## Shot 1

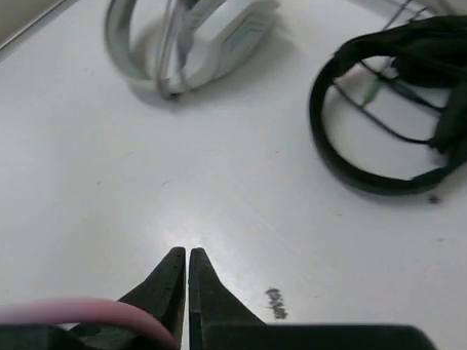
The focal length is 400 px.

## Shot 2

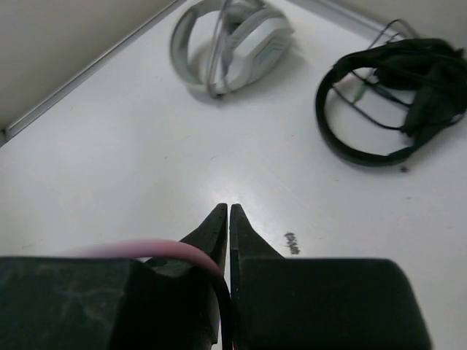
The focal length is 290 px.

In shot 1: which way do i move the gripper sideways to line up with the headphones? right
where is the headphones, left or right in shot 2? right
